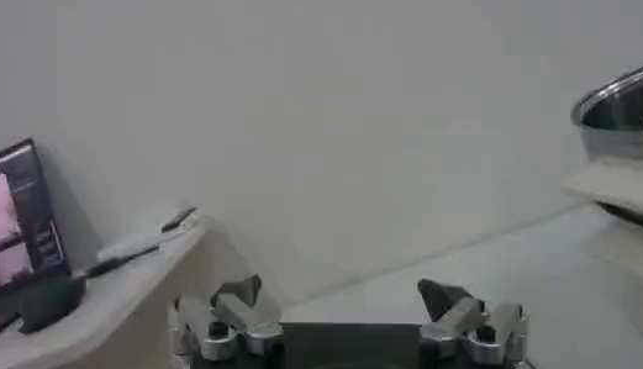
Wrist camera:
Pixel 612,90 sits 40 centimeters from the camera.
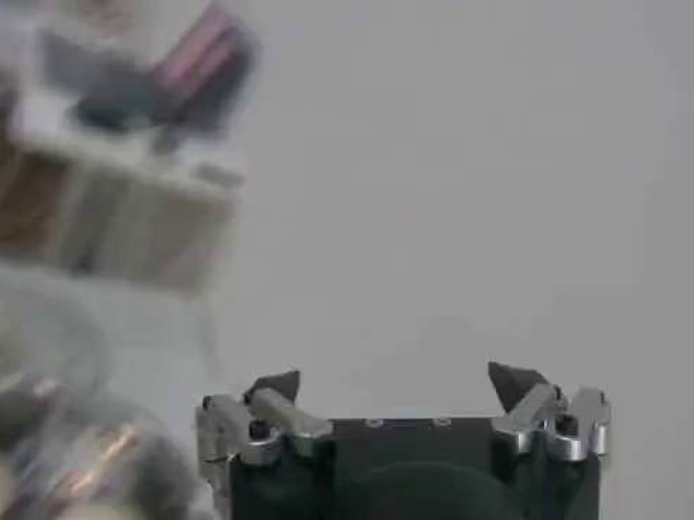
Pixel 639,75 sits 38 centimeters from the camera.
